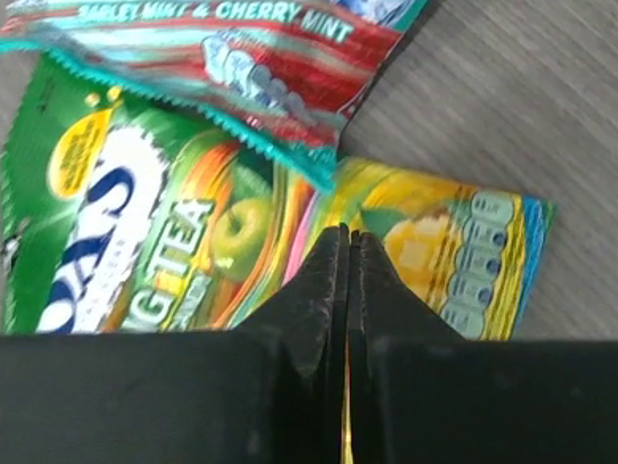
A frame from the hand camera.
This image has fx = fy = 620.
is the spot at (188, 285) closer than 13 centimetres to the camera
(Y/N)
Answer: N
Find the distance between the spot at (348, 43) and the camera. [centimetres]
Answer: I'd say 16.7 centimetres.
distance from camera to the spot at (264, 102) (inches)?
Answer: About 6.3 inches.
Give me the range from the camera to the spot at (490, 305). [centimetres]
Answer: It's roughly 16.5 centimetres from the lens.
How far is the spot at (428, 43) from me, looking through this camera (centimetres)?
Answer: Depth: 18.8 centimetres.
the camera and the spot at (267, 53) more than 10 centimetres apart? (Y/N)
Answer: Y
